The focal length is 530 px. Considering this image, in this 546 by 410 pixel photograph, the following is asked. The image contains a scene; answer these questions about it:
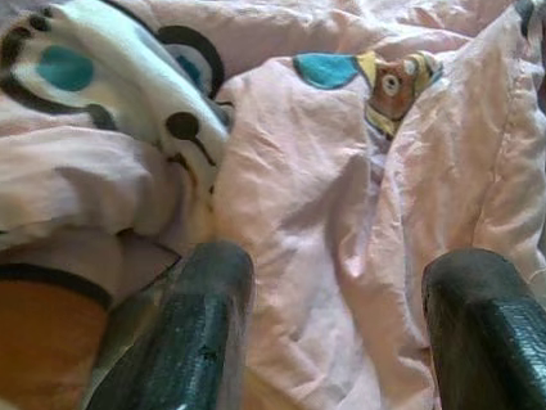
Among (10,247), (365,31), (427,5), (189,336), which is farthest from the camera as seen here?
(427,5)

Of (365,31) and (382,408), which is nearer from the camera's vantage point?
(382,408)

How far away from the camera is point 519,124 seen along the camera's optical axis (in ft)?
0.880

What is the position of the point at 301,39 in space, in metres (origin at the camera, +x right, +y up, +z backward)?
(0.018, 0.105, -0.337)

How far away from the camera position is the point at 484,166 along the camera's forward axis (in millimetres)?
272

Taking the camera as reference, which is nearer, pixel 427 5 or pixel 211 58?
pixel 211 58

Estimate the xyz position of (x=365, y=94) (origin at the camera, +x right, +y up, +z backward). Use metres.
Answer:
(0.054, 0.064, -0.302)

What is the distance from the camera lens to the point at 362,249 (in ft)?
0.918

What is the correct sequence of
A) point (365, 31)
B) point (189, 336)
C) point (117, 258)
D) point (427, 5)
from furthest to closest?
point (427, 5) > point (365, 31) > point (117, 258) > point (189, 336)

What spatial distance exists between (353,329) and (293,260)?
5.1 centimetres

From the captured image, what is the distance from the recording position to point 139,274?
30.6cm

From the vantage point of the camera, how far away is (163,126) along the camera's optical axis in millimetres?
287

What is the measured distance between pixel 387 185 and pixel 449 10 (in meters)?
0.198

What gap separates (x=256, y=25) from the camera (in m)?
0.336

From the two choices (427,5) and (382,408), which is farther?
(427,5)

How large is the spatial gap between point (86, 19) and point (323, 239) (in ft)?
0.544

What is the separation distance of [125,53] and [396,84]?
15.8 centimetres

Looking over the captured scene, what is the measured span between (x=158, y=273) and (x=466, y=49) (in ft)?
0.750

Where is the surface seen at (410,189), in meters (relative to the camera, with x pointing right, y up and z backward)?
(0.077, 0.008, -0.289)

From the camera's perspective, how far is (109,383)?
6.3 centimetres

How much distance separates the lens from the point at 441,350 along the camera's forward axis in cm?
9.0

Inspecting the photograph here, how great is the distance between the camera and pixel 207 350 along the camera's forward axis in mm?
63

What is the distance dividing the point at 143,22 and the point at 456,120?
188mm
